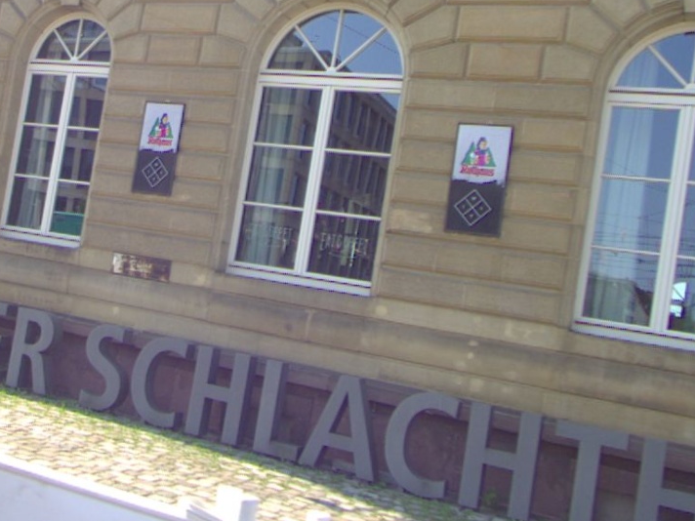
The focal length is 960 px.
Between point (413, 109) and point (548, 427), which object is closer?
point (548, 427)

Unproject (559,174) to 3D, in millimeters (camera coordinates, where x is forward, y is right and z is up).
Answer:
(9224, 1824, 754)

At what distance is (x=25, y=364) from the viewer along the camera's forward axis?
10.2 metres

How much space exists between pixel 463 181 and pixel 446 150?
13.3 inches

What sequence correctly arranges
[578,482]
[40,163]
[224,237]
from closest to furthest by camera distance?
1. [578,482]
2. [224,237]
3. [40,163]

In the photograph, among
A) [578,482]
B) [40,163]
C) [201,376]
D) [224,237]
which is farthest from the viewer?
[40,163]

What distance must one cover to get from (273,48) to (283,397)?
12.2 feet

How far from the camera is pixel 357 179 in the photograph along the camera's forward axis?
22744 millimetres

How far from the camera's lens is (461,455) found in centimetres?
920

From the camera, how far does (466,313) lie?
9.39 m

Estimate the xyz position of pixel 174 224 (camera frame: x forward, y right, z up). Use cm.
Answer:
(1033, -188, 37)

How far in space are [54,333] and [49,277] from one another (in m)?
0.94

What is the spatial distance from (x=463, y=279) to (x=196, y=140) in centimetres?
316

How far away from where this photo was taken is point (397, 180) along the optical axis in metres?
9.67

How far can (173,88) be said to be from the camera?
34.4 feet

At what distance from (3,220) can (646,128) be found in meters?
7.16

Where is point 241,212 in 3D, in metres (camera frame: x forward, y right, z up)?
(10.46, -1.16, 0.51)

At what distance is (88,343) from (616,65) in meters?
5.96

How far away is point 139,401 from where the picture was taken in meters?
9.66

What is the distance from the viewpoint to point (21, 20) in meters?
11.3

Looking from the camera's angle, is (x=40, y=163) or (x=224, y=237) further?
(x=40, y=163)

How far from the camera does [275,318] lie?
32.5 ft

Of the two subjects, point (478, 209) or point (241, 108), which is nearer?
point (478, 209)
